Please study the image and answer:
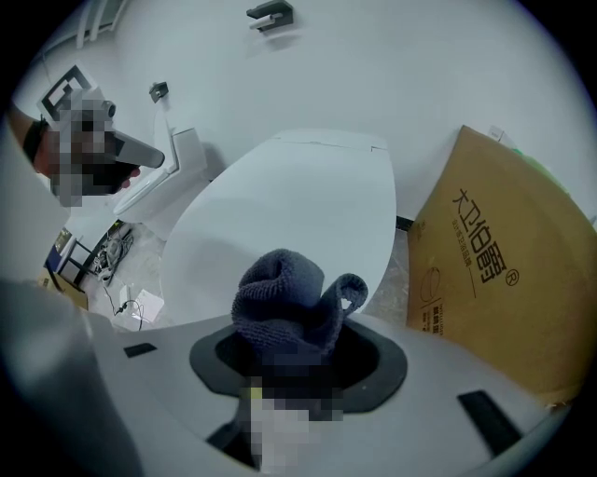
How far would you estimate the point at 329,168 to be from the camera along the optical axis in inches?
10.66

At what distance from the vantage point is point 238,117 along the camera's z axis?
0.649 meters

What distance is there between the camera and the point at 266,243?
17.1 centimetres

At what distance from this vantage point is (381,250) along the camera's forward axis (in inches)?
5.85

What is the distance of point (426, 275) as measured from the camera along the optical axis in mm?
437

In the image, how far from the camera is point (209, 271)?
156mm

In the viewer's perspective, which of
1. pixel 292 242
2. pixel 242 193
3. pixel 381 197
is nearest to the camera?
pixel 292 242

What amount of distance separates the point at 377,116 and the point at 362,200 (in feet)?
1.829

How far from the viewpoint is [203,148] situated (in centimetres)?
90.9

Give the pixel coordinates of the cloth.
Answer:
[285, 299]

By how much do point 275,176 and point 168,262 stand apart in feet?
0.790

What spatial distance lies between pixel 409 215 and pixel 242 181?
863 millimetres

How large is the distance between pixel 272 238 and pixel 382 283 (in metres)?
0.628

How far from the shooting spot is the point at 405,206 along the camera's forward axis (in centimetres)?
66.4

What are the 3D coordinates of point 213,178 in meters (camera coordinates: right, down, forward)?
(-0.804, -0.573, 1.138)

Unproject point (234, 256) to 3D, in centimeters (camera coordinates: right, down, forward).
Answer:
(-8.0, 2.1, 16.4)

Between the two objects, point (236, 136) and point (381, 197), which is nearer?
point (381, 197)

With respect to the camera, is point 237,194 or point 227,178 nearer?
point 237,194
